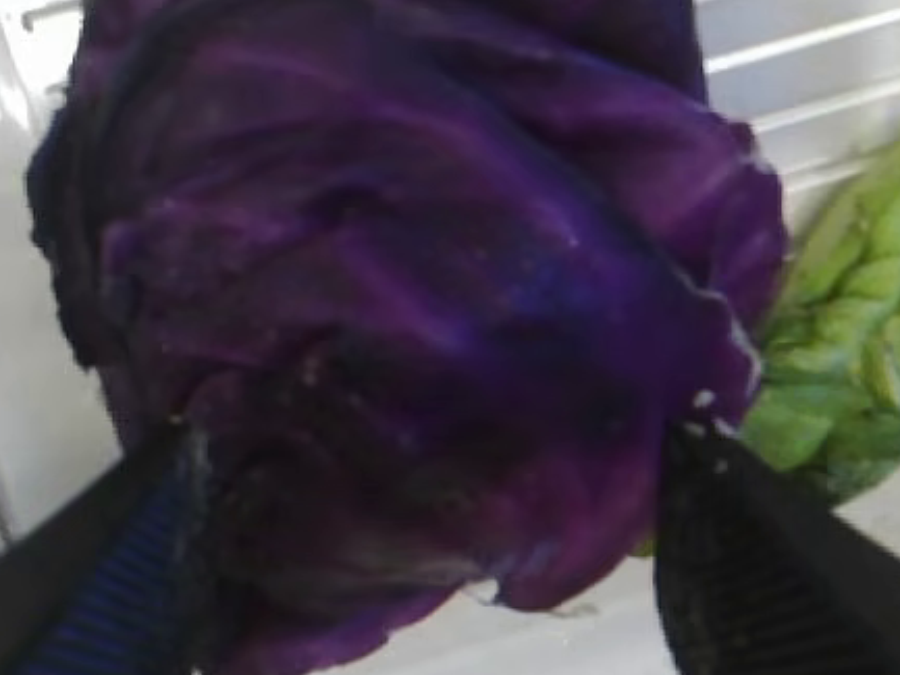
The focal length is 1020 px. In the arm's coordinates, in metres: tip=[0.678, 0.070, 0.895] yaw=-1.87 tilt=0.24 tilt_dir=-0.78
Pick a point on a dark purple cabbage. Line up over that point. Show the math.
Dark purple cabbage: at (406, 248)
Going straight down, the gripper lands at: (428, 462)
Gap right in the image ≈ -0.002 m
Gap up in the image ≈ 0.028 m
Image right, in the arm's axes = (cos(yaw), sin(yaw)) = (cos(-1.87), sin(-1.87)) = (-0.295, -0.956)
Image up, in the arm's axes = (-sin(yaw), cos(yaw)) = (0.956, -0.295)
Move = gap right × image right + gap up × image up = -0.002 × (-0.295, -0.956) + 0.028 × (0.956, -0.295) = (0.027, -0.006) m
Target = tip + move = (0.678, 0.070) + (0.027, -0.006) = (0.705, 0.064) m
Distance to move = √(0.027² + (-0.006)²) = 0.028 m
Lined up already (within 0.02 m)? 0.028 ≥ 0.02, so no
